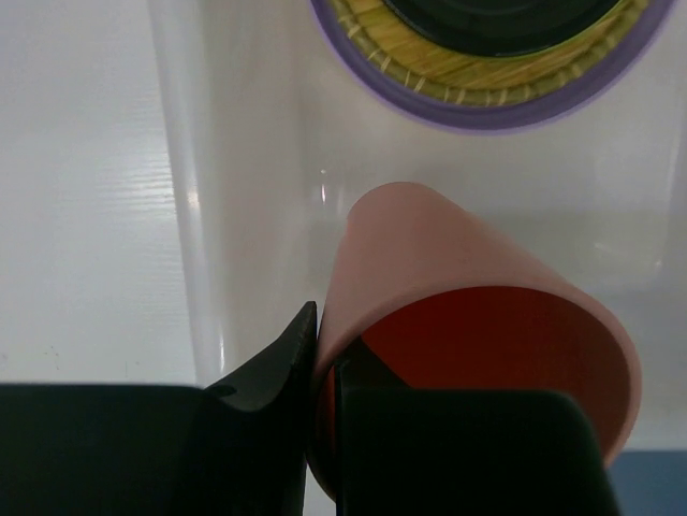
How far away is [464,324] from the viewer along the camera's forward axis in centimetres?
17.7

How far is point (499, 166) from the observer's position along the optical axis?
27.3 centimetres

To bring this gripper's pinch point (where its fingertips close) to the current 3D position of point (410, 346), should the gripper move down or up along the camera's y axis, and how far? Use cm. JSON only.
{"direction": "down", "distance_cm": 1.9}

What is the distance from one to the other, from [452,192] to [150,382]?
26.2cm

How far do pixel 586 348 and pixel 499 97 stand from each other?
0.15 m

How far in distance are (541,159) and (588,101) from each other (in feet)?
0.18

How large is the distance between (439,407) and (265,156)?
0.26 metres

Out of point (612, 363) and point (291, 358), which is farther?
point (612, 363)

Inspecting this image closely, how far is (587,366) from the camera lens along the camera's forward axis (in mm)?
126

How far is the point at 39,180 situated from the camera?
0.928ft

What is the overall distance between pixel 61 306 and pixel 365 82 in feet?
0.88

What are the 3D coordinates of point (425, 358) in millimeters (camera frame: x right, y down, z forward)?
(33, 39, 171)

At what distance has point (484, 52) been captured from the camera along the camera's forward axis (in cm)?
20.7

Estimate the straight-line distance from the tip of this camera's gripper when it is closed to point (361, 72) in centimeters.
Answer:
13.7

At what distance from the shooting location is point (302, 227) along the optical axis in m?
0.29

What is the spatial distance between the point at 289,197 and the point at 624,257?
0.764ft

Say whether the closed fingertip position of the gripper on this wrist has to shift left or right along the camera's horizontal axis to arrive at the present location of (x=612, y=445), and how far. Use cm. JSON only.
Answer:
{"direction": "right", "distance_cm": 7.7}

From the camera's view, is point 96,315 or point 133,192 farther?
point 96,315

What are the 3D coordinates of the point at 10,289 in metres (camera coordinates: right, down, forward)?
(-0.243, 0.020, 0.304)

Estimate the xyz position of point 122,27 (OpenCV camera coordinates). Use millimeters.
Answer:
(-136, -145, 258)

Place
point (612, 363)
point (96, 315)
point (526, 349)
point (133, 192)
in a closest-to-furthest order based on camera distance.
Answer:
1. point (612, 363)
2. point (526, 349)
3. point (133, 192)
4. point (96, 315)

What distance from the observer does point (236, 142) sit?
10.76 inches

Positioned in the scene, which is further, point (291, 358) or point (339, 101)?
point (339, 101)

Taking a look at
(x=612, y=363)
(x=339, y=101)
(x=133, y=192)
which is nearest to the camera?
(x=612, y=363)

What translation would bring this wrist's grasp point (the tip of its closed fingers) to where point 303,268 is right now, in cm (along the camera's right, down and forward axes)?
(-2.2, -1.2, 14.5)

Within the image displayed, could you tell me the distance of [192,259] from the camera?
0.17m

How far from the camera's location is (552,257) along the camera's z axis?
0.944 ft
